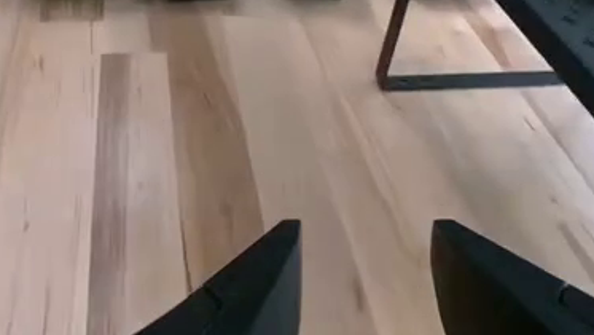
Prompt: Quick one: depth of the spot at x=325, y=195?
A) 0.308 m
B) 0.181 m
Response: A

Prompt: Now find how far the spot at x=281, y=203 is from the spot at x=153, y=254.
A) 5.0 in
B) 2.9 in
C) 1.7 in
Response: B

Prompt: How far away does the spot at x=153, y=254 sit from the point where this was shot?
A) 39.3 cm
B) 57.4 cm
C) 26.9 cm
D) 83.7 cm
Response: C

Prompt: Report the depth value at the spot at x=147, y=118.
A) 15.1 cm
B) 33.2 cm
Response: B

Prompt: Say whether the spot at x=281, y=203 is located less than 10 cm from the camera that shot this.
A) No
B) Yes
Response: A

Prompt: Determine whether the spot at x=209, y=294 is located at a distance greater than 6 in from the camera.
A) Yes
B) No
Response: B

